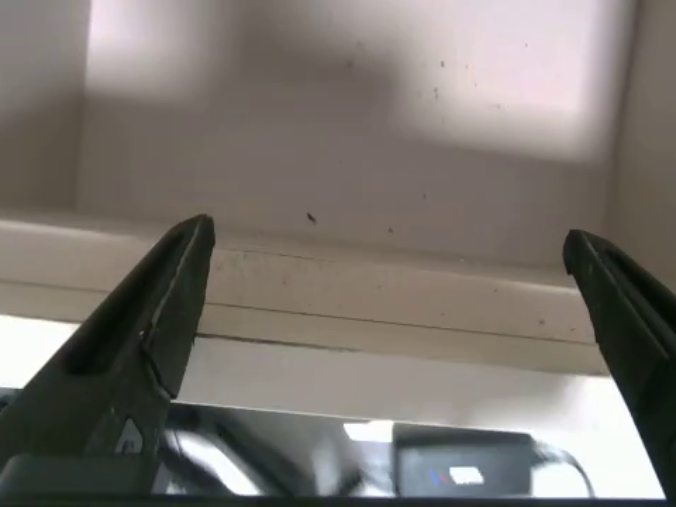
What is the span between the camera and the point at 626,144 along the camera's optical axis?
0.27m

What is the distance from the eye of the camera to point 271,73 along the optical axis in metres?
0.28

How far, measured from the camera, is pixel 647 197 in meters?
0.24

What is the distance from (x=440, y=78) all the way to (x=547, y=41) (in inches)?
2.75

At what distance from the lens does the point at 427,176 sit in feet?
0.94

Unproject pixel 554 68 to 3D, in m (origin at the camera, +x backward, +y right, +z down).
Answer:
(-0.279, 0.135, -0.116)

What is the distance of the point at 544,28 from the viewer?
0.908ft

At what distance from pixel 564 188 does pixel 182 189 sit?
23.8 cm

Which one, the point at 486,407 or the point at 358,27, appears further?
the point at 358,27

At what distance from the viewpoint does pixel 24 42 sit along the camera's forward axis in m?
0.22

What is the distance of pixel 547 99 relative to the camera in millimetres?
282

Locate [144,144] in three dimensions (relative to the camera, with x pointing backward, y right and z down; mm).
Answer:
(-278, -114, -65)

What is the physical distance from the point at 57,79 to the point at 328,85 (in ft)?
0.48

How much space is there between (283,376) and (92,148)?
216 mm

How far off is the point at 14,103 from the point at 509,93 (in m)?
0.27

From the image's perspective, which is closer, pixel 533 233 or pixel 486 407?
pixel 486 407

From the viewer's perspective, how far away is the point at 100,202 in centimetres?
27.8

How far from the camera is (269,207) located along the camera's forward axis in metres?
0.28

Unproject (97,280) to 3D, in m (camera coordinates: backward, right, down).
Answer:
(-0.123, -0.063, 0.007)

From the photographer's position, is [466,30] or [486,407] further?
[466,30]

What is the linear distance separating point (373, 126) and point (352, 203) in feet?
0.16
